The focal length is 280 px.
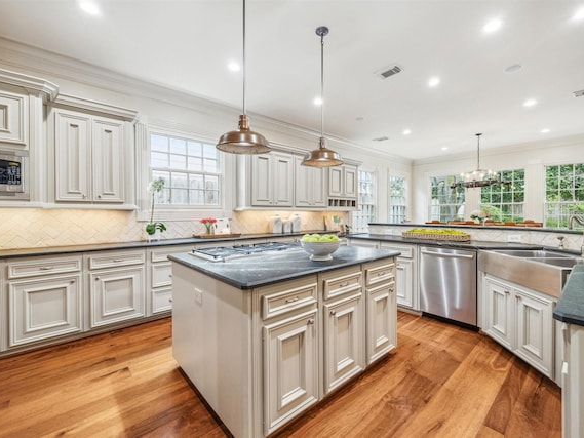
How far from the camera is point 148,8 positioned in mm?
2405

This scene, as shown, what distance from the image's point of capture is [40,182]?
9.41 feet

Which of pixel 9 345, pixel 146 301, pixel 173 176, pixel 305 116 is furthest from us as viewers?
pixel 305 116

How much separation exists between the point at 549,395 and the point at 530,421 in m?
0.42

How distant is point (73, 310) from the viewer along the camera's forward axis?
2906 millimetres

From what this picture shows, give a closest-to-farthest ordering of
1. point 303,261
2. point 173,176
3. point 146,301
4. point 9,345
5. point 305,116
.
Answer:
point 303,261 → point 9,345 → point 146,301 → point 173,176 → point 305,116

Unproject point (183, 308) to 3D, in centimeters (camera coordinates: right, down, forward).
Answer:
(-82, 68, 218)

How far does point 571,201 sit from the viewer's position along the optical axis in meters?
5.84

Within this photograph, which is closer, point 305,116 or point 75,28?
point 75,28

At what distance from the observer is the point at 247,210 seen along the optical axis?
468cm

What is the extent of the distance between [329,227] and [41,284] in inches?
183

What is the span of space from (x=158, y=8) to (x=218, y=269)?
2250 mm

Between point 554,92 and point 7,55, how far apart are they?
21.4 feet

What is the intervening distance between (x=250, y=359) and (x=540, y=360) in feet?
7.51

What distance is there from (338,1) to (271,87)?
1.69 metres

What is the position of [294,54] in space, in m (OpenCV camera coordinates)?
(0.03, -1.75, 2.98)

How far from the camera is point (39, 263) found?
2.73 m

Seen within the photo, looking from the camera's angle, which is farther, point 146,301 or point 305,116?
point 305,116

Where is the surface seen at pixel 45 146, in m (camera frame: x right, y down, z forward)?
(-2.50, -0.74, 2.99)

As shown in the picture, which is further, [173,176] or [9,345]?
[173,176]

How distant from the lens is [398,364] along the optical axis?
239cm

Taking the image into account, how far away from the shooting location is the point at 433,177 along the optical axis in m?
8.20

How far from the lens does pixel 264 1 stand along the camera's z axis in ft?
7.41
